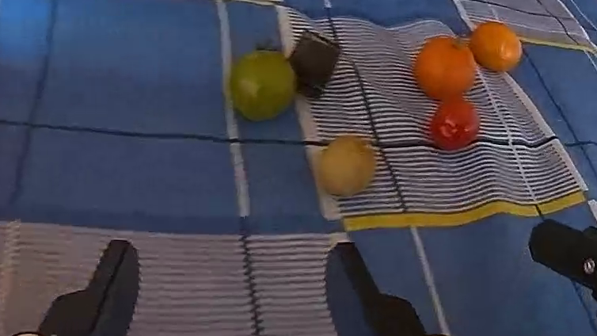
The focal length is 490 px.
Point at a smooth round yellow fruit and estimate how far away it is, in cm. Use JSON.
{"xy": [346, 164], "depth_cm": 20.8}
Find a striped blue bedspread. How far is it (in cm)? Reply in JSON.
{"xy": [69, 113], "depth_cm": 21.9}
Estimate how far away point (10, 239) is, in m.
0.170
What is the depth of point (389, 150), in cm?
24.2
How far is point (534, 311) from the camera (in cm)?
18.2
